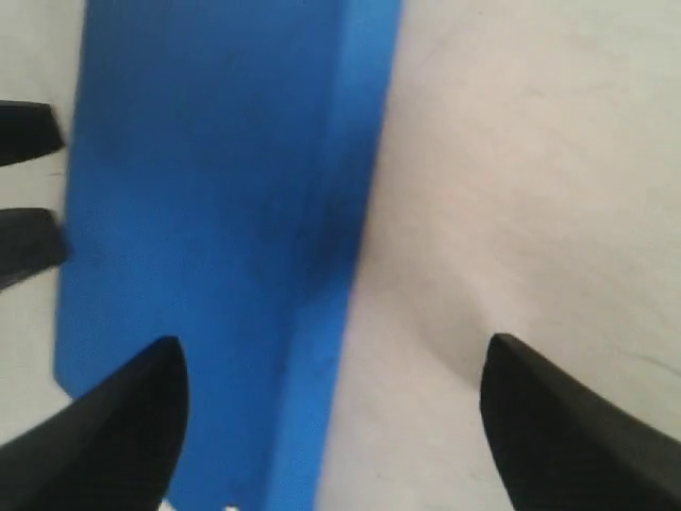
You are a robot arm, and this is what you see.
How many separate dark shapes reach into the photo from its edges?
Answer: Four
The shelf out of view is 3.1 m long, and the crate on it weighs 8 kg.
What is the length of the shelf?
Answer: 3.1 m
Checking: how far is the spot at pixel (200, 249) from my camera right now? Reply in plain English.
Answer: About 177mm.
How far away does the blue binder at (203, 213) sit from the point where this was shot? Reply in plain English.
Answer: Around 176mm.
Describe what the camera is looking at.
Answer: A flat blue object with a lighter strip along its right side lies on a pale beige surface. Dark, finger-like shapes come in from the left and bottom edges, and the image is rather blurry.
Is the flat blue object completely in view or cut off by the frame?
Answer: It is cut off by the frame.
